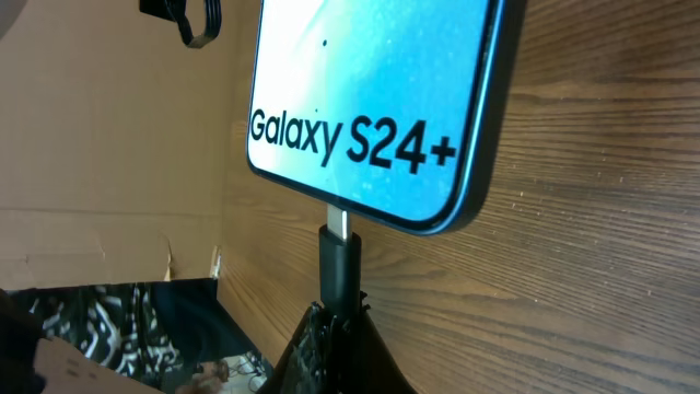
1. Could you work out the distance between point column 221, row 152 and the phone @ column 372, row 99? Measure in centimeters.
about 83 centimeters
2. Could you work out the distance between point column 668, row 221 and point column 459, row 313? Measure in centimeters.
about 17 centimeters
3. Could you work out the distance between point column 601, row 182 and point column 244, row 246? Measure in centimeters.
about 64 centimeters
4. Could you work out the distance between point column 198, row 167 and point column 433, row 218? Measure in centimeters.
about 84 centimeters
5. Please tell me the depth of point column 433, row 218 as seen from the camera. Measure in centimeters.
about 6 centimeters
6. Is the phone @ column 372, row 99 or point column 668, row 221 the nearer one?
the phone @ column 372, row 99
